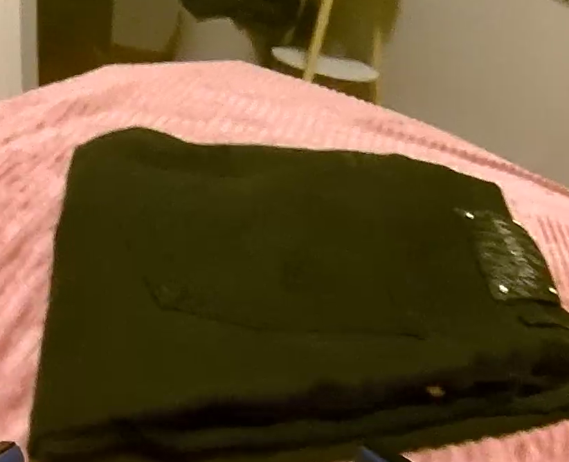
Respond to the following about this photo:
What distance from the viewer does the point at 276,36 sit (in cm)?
187.5

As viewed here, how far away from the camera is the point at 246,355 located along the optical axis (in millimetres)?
202

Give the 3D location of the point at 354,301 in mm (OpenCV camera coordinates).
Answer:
(33, 32, 240)

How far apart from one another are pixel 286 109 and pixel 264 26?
139.3cm

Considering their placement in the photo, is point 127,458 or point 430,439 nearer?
point 127,458

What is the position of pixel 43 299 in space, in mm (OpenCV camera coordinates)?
(-136, 36, 269)

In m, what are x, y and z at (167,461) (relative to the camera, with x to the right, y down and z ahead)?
(-0.046, 0.094, 0.193)

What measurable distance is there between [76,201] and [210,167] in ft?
0.304

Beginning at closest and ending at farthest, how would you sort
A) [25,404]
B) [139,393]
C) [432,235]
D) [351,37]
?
1. [139,393]
2. [25,404]
3. [432,235]
4. [351,37]

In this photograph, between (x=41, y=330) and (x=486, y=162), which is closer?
(x=41, y=330)

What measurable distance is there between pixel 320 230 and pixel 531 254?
0.138 m

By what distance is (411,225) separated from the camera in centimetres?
30.0

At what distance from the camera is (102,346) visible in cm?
19.6

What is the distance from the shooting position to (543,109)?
173.8 centimetres

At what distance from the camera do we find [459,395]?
0.719 feet

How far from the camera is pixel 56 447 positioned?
0.167 m

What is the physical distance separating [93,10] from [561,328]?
9.240 ft

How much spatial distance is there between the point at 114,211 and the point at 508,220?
9.76 inches

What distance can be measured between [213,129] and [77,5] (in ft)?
8.247

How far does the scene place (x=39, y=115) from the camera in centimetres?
48.8

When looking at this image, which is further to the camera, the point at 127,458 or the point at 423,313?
the point at 423,313

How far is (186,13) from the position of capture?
75.72 inches

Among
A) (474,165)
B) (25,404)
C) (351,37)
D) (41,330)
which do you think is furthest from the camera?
(351,37)
